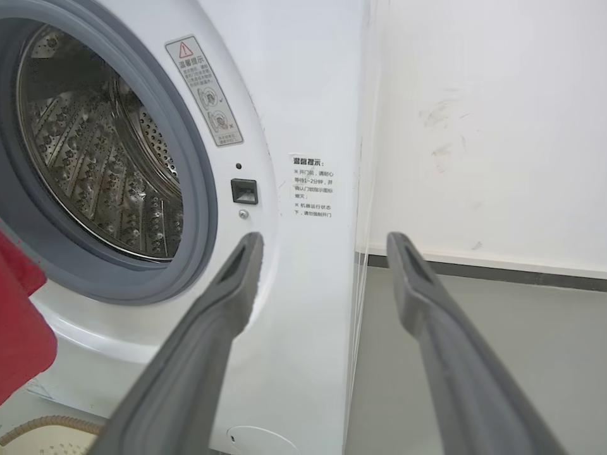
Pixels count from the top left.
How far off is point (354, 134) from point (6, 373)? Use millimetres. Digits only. 356
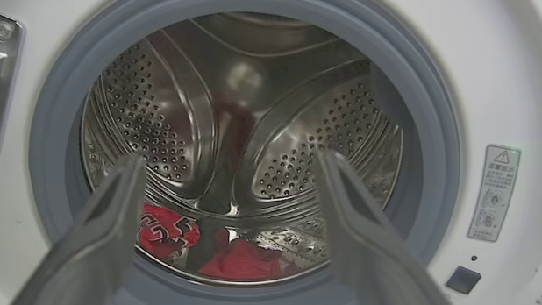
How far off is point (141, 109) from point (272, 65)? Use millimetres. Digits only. 234
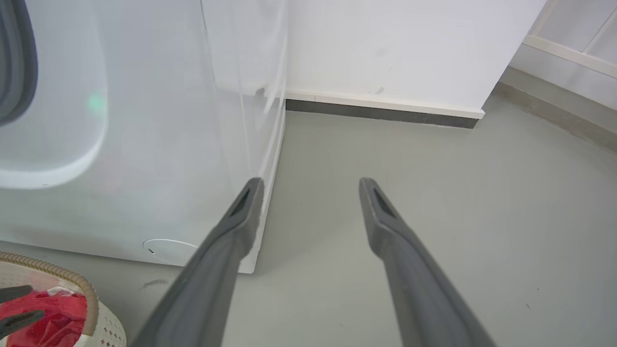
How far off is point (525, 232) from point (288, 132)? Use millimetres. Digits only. 694
